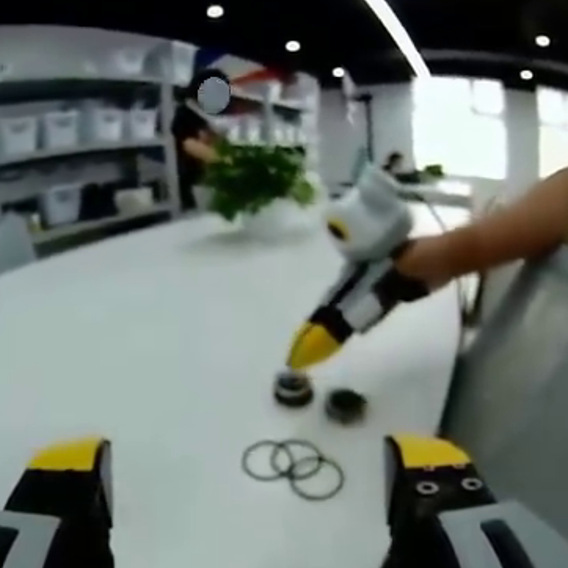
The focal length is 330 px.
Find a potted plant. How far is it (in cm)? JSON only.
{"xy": [254, 176], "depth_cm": 90.3}
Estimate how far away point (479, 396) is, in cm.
28.4
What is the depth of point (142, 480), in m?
0.241
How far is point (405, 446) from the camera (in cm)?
9.5
